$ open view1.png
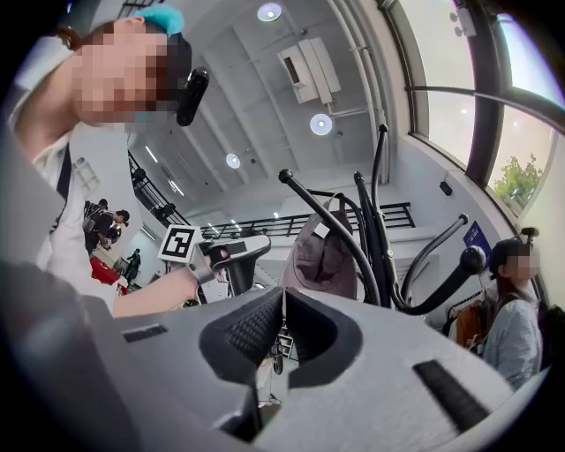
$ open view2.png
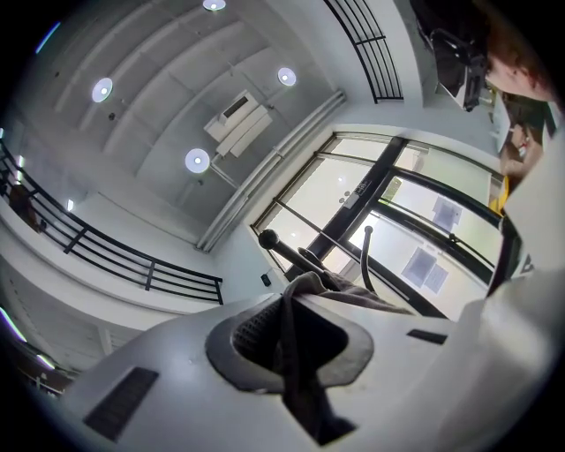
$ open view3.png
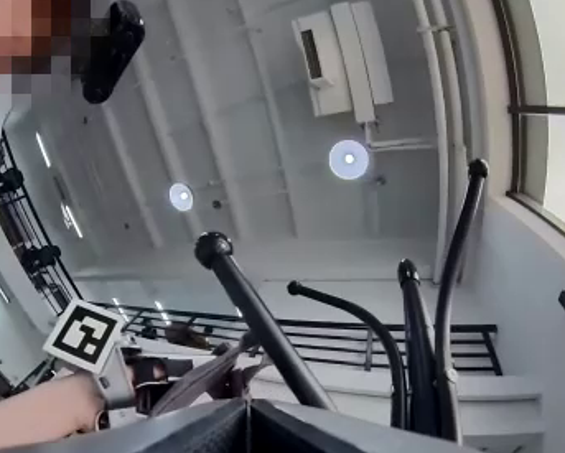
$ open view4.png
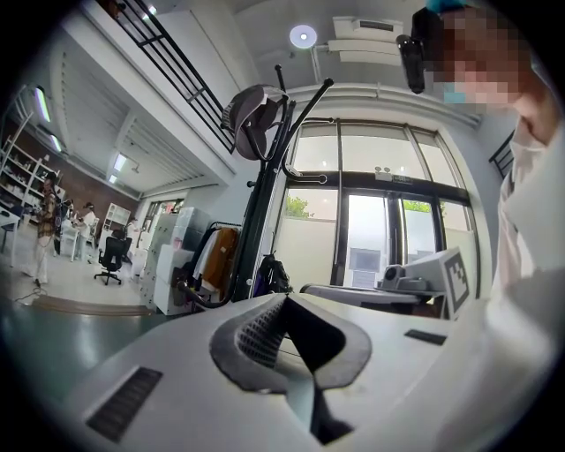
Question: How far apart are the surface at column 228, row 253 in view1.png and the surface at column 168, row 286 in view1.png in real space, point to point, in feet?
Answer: Roughly 0.4ft in a straight line.

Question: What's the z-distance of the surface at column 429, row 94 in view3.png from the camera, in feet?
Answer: 10.8ft.

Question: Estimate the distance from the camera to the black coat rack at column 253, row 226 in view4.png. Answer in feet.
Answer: That's 0.9ft.

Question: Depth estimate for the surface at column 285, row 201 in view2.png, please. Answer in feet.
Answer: Somewhere near 10.5ft.

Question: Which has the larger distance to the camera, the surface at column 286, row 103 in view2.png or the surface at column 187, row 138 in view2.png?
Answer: The surface at column 286, row 103 in view2.png is further.

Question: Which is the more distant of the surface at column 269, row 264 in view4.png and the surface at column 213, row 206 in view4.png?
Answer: That's the surface at column 213, row 206 in view4.png.

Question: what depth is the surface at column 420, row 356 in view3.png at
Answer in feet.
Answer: Approximately 0.6ft.

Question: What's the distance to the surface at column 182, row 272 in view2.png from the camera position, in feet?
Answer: 6.6ft or so.

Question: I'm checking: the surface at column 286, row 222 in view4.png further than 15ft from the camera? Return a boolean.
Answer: False

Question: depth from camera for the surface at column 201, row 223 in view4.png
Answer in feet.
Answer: It's 6.4ft away.

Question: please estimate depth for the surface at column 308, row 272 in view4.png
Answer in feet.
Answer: I'd estimate 5.8ft.

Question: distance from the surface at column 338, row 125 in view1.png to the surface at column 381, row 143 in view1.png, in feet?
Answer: Somewhere around 13.2ft.

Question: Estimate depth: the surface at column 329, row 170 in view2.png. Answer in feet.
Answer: Its depth is about 9.2ft.

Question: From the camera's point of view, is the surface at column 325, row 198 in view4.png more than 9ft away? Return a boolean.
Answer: False

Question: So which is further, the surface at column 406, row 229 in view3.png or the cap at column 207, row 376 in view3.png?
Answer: I think the surface at column 406, row 229 in view3.png.

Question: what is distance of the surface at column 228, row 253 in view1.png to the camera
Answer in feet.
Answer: Around 0.7ft.

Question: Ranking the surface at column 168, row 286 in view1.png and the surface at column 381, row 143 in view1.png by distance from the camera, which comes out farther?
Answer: The surface at column 381, row 143 in view1.png is further.

